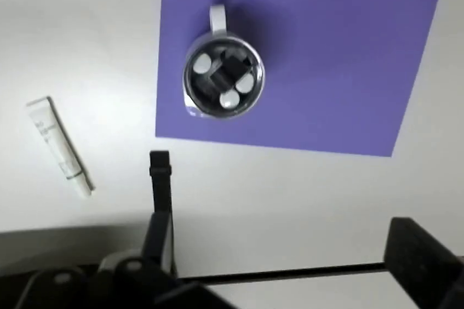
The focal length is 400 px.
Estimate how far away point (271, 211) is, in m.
0.598
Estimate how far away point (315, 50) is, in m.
0.499
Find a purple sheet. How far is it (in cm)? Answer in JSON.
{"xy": [336, 34], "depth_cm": 49.3}
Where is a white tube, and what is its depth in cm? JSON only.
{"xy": [41, 112], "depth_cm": 51.4}
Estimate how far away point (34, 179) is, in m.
0.565
